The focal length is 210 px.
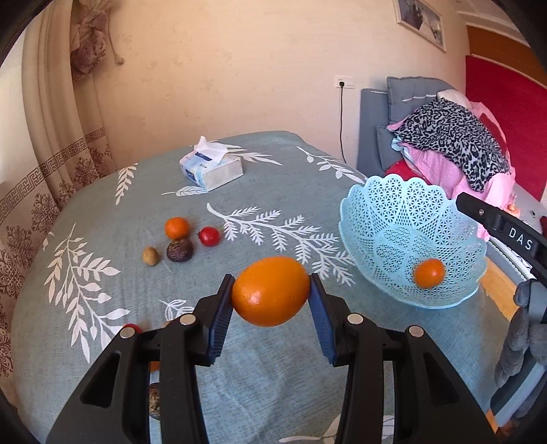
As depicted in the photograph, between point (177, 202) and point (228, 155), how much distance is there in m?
0.140

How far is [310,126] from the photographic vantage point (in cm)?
130.3

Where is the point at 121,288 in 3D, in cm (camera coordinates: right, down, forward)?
(-21.4, 8.9, 23.5)

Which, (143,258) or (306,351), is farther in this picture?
(143,258)

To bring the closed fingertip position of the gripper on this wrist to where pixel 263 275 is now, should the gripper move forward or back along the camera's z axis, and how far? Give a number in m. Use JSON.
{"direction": "back", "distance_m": 0.028}

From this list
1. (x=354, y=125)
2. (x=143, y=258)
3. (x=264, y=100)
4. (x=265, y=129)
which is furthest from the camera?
(x=354, y=125)

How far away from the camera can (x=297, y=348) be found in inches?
6.98

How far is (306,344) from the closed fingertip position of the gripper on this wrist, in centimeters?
10.1

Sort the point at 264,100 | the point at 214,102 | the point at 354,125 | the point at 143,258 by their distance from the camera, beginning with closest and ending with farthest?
the point at 143,258 → the point at 214,102 → the point at 264,100 → the point at 354,125

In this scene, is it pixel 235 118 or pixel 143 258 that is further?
pixel 235 118

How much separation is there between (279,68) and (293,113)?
1.043 feet

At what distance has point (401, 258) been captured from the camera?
24.1cm

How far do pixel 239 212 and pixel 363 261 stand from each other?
20.8 centimetres

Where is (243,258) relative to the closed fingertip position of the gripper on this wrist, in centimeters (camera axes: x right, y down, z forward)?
(-3.6, 0.8, 14.3)

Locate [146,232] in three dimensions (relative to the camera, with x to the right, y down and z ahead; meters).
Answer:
(-0.217, 0.012, 0.322)

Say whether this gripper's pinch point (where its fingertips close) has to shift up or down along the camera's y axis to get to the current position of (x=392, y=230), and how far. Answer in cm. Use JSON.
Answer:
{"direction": "up", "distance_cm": 2.8}

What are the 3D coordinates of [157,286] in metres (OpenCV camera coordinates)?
(-0.151, 0.080, 0.242)

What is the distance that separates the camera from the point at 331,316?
7.5 cm

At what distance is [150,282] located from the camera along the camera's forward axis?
0.804ft

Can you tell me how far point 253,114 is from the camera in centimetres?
112.4

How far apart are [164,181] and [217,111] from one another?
0.800m

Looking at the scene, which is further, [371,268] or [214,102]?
[214,102]

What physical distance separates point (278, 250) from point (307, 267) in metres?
0.047

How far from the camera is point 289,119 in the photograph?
1218 millimetres

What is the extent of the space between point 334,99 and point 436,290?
4.737 ft

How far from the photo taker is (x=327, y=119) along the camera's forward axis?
4.294ft

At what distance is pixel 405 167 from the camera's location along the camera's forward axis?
1.218m
